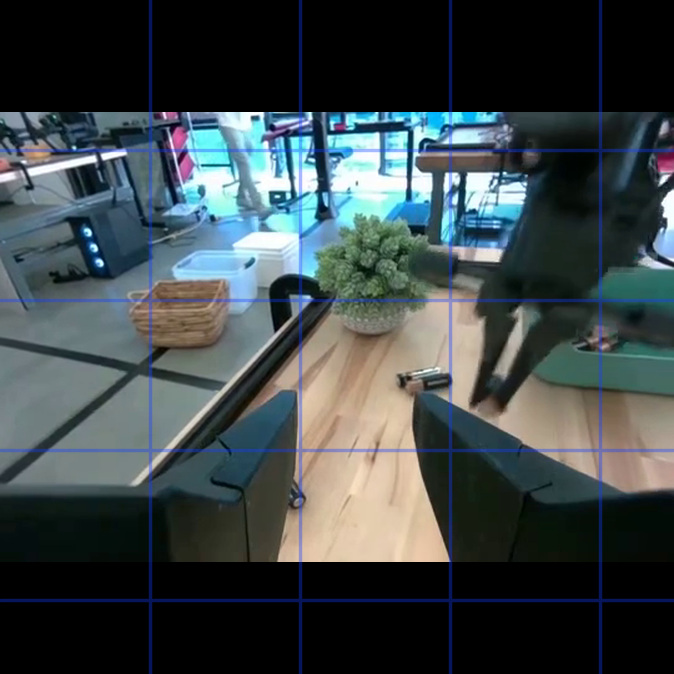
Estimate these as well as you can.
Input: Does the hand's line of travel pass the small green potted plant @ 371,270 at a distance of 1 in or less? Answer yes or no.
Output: no
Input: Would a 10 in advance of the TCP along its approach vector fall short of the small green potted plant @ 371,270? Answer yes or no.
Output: yes
